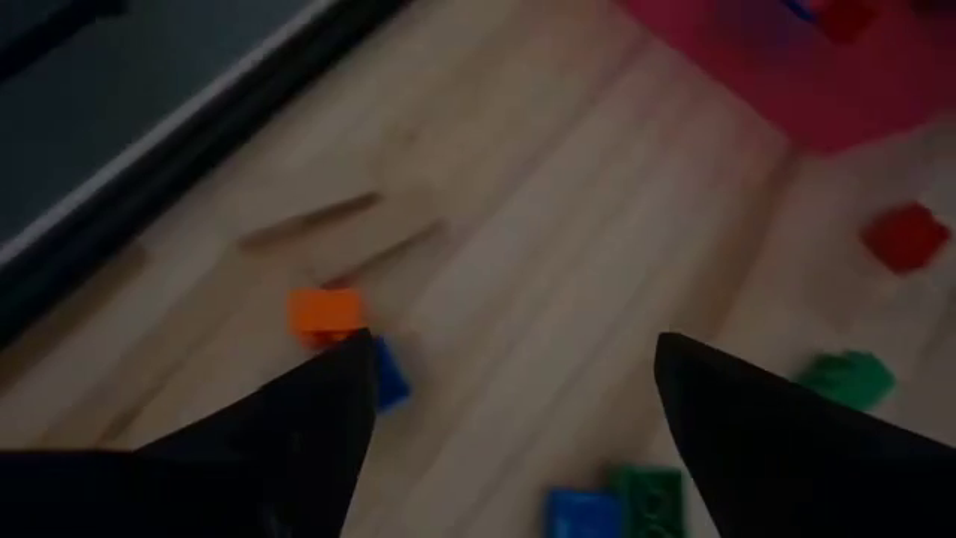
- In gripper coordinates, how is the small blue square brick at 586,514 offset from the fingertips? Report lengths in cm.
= right: 3.8, down: 12.6, forward: 7.5
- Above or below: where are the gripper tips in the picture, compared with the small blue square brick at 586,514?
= above
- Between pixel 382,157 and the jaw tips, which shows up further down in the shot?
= the jaw tips
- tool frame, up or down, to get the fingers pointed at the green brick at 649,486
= down
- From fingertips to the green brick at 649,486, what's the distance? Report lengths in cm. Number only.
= 16.0
